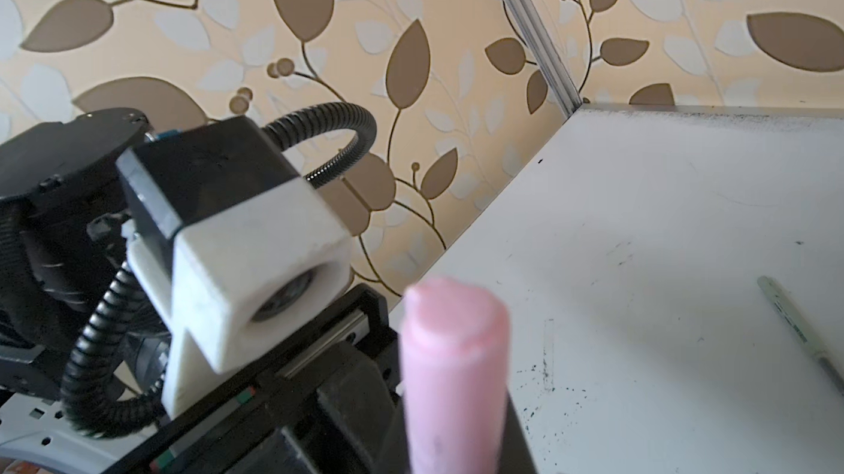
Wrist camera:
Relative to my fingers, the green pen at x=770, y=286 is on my right.
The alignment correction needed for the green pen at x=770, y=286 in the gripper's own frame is 302mm right and 167mm down.
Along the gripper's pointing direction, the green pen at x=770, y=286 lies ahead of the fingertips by 237mm.
